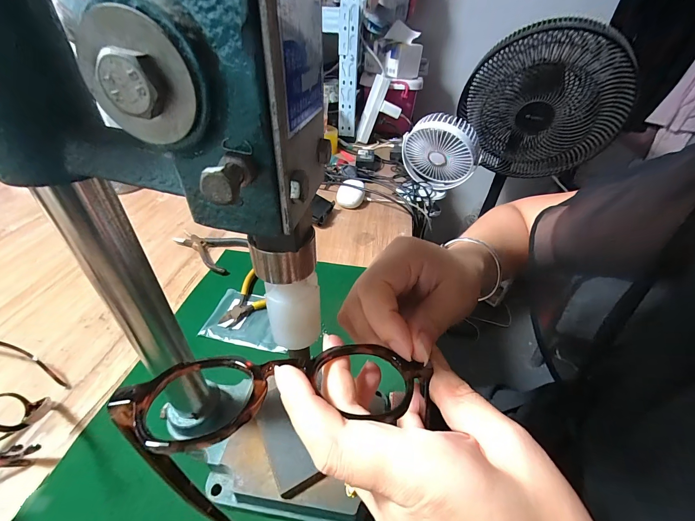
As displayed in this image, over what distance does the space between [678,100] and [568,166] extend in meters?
0.553

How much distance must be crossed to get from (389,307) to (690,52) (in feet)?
5.132

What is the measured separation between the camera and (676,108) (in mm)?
1052

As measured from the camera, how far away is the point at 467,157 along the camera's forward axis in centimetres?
60.7

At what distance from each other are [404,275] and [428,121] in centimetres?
52.7

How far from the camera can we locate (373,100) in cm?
87.9

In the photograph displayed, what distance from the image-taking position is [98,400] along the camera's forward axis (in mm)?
313

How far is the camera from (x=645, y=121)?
1.125 metres

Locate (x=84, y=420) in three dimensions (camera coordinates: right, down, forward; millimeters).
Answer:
(-256, 155, 298)

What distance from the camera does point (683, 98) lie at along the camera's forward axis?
3.368 feet

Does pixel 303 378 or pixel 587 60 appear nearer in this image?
pixel 303 378

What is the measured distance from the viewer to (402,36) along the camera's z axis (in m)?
0.927

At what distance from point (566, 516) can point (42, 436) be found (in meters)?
0.412

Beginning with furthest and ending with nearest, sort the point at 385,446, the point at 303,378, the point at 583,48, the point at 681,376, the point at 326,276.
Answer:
the point at 583,48 > the point at 326,276 > the point at 681,376 > the point at 303,378 > the point at 385,446

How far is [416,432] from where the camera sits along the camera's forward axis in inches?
4.26

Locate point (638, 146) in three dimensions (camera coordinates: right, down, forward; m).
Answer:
(1.142, -0.449, 1.203)

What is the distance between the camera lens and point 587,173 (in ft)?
4.217

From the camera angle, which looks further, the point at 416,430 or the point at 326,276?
the point at 326,276

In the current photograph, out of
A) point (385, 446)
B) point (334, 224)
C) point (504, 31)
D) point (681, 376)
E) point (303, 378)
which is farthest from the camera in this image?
point (504, 31)

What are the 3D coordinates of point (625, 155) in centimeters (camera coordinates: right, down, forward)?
(111.8, -42.1, 123.3)

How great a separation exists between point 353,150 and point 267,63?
85.4cm

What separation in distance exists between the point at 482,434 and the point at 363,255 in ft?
1.287

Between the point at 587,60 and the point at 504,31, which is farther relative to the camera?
the point at 504,31
